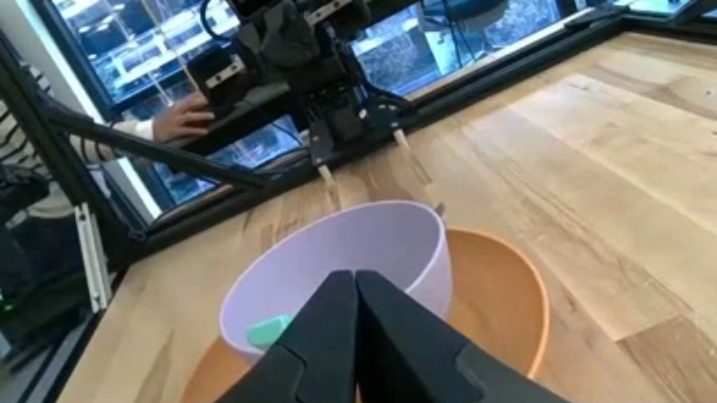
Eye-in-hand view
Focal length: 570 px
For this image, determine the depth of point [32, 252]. 840 mm
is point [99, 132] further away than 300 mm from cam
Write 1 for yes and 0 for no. 1
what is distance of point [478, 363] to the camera 71 mm
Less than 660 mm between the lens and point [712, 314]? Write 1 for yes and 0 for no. 1
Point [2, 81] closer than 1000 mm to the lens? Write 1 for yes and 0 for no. 1
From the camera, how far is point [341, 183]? 706 mm
